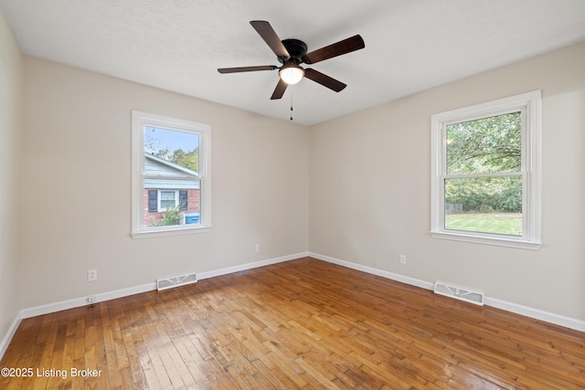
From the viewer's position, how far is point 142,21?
82.7 inches

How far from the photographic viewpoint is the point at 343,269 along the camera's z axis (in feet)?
14.1

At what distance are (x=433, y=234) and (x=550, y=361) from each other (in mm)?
1618

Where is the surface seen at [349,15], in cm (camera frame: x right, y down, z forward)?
(46, -144, 202)

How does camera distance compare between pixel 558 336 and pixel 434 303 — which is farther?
pixel 434 303

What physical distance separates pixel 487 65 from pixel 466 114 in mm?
543

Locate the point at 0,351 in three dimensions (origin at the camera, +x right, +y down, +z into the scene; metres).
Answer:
(-2.24, 1.20, 1.93)

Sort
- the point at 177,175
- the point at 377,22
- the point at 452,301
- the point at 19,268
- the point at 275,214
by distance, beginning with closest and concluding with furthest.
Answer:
the point at 377,22 < the point at 19,268 < the point at 452,301 < the point at 177,175 < the point at 275,214

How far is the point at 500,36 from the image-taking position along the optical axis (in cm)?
226

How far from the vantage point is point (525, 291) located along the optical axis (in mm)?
2670

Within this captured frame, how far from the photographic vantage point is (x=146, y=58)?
8.70 feet

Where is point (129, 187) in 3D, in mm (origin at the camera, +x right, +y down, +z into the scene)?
(-2059, -92, 3180)

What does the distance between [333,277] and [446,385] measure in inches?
89.3

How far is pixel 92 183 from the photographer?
2941 mm

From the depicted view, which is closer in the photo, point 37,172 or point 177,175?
point 37,172

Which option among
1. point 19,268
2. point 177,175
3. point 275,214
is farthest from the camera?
point 275,214

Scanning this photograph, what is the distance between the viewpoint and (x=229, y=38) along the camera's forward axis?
2.32 meters

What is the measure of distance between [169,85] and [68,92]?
3.46 ft

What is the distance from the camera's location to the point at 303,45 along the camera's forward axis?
2.32 m

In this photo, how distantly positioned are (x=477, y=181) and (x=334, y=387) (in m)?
2.83

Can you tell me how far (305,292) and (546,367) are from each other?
87.9 inches

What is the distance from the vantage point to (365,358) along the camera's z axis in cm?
197

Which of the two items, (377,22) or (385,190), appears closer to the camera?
(377,22)
